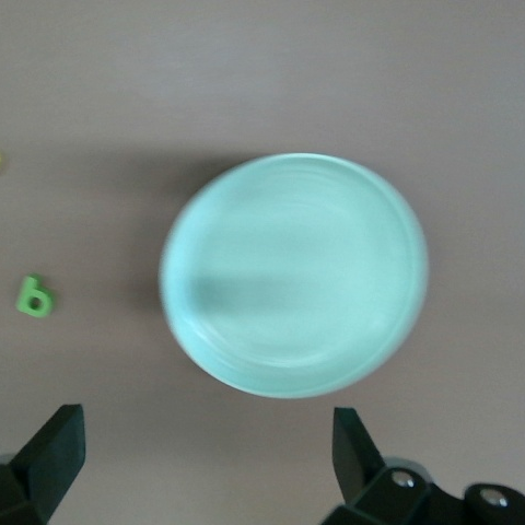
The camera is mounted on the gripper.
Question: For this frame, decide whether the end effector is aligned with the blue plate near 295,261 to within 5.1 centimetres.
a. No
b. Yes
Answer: a

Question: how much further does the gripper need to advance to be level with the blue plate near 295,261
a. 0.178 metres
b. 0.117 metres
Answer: a

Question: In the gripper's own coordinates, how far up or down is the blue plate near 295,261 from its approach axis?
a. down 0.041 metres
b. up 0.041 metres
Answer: b

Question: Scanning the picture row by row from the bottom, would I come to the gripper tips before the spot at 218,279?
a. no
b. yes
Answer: b

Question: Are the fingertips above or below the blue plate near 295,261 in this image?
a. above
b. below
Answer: b

